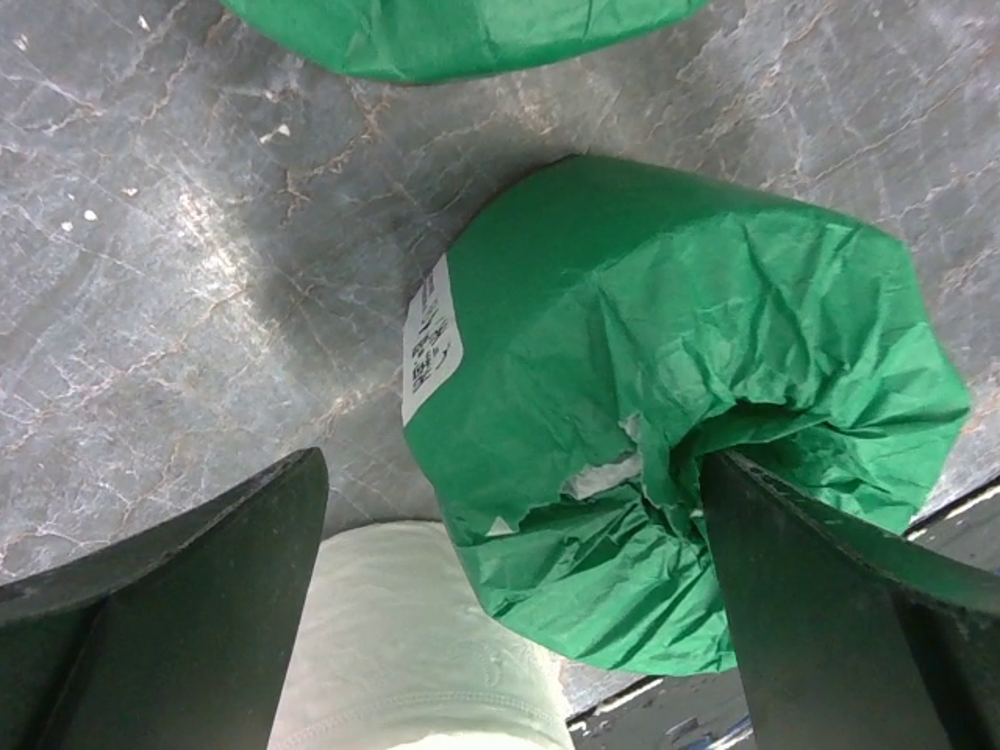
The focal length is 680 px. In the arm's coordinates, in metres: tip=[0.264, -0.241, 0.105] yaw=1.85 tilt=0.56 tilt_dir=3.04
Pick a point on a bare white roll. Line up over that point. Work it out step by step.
Bare white roll: pixel (416, 678)
Going straight down, the gripper lands at: (512, 461)
Gap right in the picture ≈ -0.024 m
Gap up in the picture ≈ -0.076 m
Picture right, in the arm's axes = (cos(yaw), sin(yaw)) = (cos(1.85), sin(1.85)) = (-0.276, 0.961)
Picture up, in the arm's axes = (-sin(yaw), cos(yaw)) = (-0.961, -0.276)
Move = gap right × picture right + gap up × picture up = -0.024 × (-0.276, 0.961) + (-0.076) × (-0.961, -0.276) = (0.080, -0.002) m
New position = tip + move = (0.264, -0.241) + (0.080, -0.002) = (0.344, -0.243) m
Length of the move = √(0.080² + (-0.002)²) = 0.080 m
Lined up already (within 0.02 m)? 0.080 ≥ 0.02, so no
